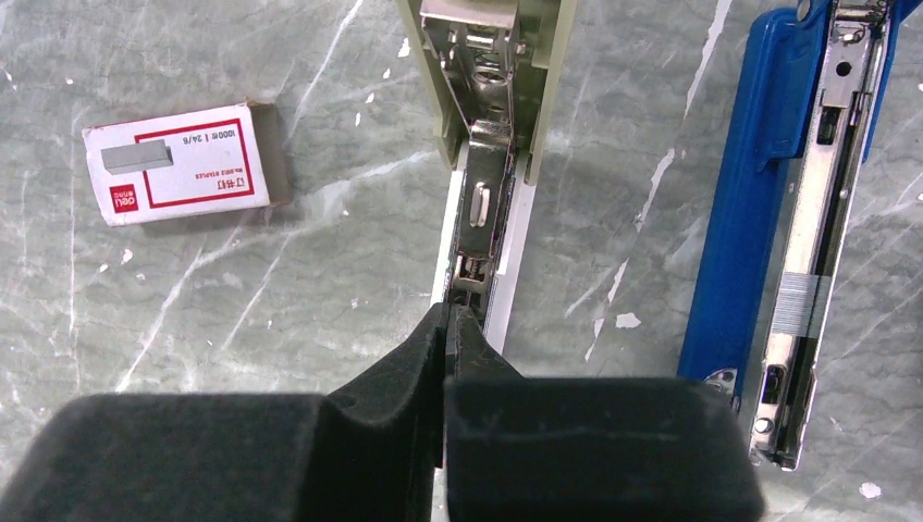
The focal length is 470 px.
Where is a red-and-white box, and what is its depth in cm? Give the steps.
Location: (206, 168)
Endpoints: (91, 180), (281, 149)
Size in pixels = sqrt((281 - 91)^2 + (180 - 149)^2) = 193 px
Actual size: about 7.2 cm
Depth = focal length * actual size / size in pixels = 470 * 7.2 / 193 = 17.5 cm
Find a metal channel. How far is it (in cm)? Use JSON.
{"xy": [822, 176], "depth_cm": 13.4}
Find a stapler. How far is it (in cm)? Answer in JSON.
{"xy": [819, 57], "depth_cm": 13.0}
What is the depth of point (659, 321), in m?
0.175
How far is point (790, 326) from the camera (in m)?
0.141
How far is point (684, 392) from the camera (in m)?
0.035
